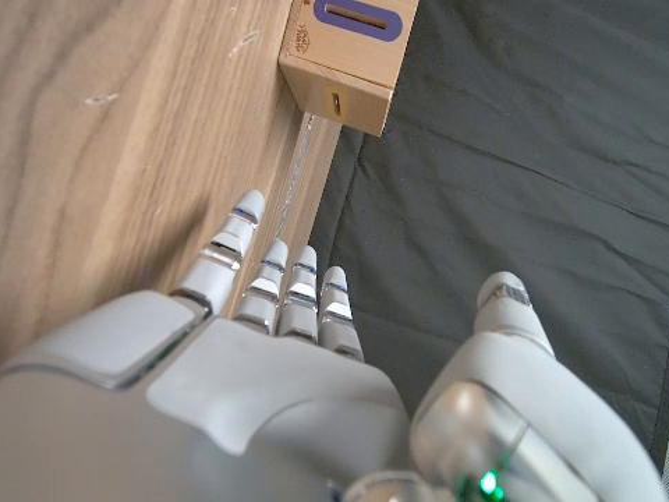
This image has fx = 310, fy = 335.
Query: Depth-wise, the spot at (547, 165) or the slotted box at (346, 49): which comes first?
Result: The slotted box at (346, 49)
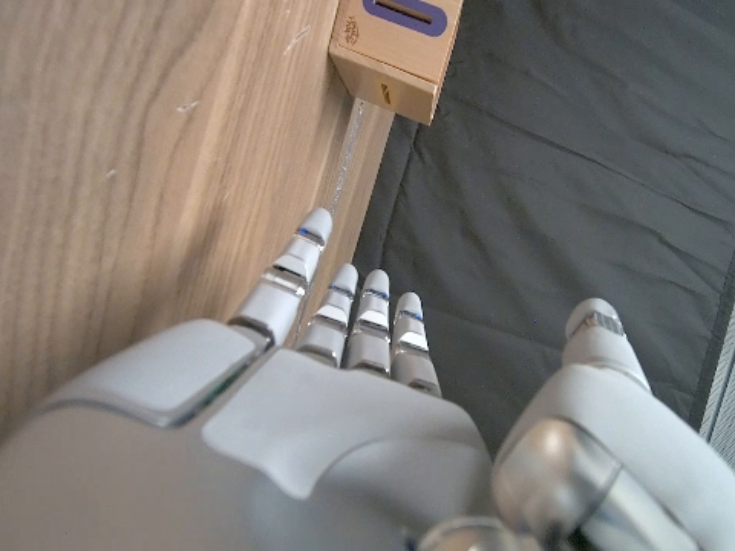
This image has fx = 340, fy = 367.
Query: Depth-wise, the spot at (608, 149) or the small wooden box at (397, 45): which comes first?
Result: The small wooden box at (397, 45)
